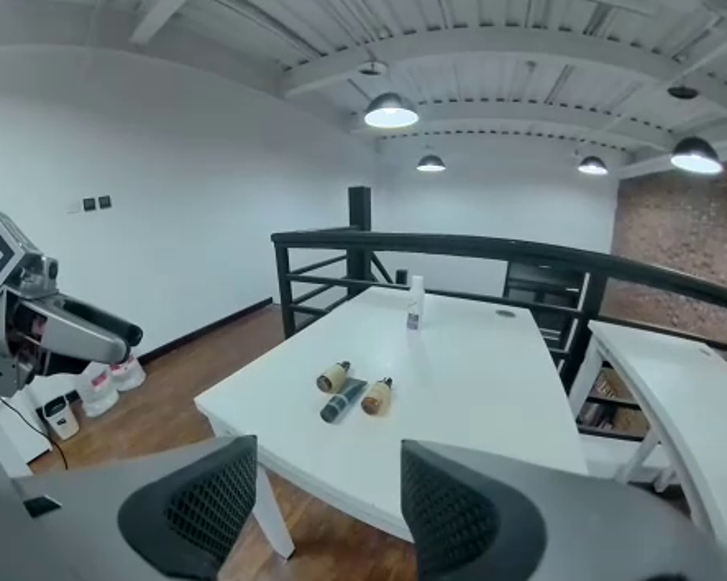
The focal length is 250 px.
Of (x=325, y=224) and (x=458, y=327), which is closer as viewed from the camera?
(x=458, y=327)

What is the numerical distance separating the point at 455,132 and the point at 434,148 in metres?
0.617

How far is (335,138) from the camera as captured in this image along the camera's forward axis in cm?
397.1

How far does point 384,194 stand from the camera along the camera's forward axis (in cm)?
616.3

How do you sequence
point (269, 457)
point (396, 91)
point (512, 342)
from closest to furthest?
point (269, 457), point (512, 342), point (396, 91)

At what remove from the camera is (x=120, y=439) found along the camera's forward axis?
2.892 ft

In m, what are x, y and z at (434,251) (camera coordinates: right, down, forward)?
(0.278, -0.154, 0.971)

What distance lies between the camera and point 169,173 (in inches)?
67.14

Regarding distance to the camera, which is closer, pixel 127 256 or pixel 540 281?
pixel 127 256

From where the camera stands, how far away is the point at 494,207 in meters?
5.285

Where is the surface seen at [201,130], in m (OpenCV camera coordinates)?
(-1.495, -1.593, 1.882)

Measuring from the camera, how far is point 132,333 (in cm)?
20.4

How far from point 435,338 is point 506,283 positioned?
6.245m

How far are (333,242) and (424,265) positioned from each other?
5329 millimetres

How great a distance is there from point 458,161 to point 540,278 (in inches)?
131.49

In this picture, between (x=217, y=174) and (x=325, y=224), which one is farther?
(x=325, y=224)

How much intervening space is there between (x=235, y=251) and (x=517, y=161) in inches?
230.81

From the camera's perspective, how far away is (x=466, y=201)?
17.991ft

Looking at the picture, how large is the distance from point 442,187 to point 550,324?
14.248 feet

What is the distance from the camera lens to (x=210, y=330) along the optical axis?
2.272 m

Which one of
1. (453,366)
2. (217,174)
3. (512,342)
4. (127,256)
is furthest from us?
(217,174)

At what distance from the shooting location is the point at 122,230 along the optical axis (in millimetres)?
1409

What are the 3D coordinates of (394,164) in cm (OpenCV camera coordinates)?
(80.7, -309.7, 587.7)
